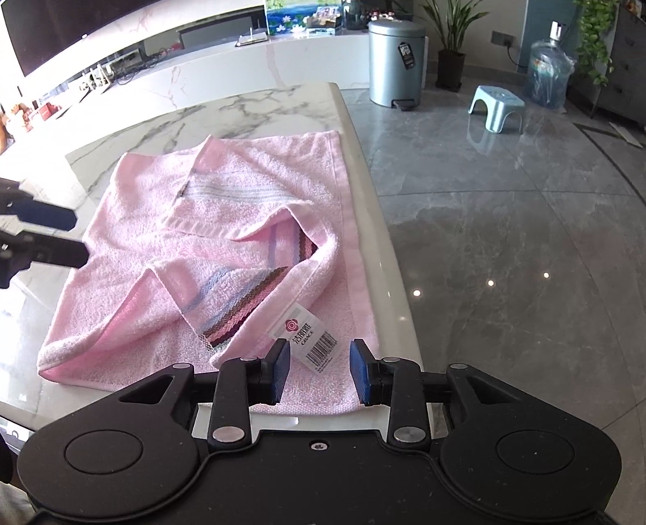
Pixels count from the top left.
I'm checking: the marble tabletop at column 247, row 106 further than 0.2m from the camera? Format: JSON -> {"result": true}
So how far is the marble tabletop at column 247, row 106 from the pink towel at column 223, row 258 in meters? Format: JSON -> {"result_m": 0.343}
From the camera, how far is the pink towel at column 223, row 258 in meters? Format: JSON -> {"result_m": 0.273}
Tell me the distance from the viewpoint to pixel column 227, row 201. (Unit: meters) Format: JSON -> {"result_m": 0.324}
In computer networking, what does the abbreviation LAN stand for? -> Local area network
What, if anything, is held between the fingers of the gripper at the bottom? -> Nothing is gripped.
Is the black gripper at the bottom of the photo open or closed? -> The gripper is open, with a gap between its two blue-tipped fingers.
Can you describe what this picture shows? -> A black gripper with blue-tipped fingers is in front of a crumpled pink towel on a marble-patterned table, in a room with a shiny grey tiled floor, a bin, a small stool and plants.
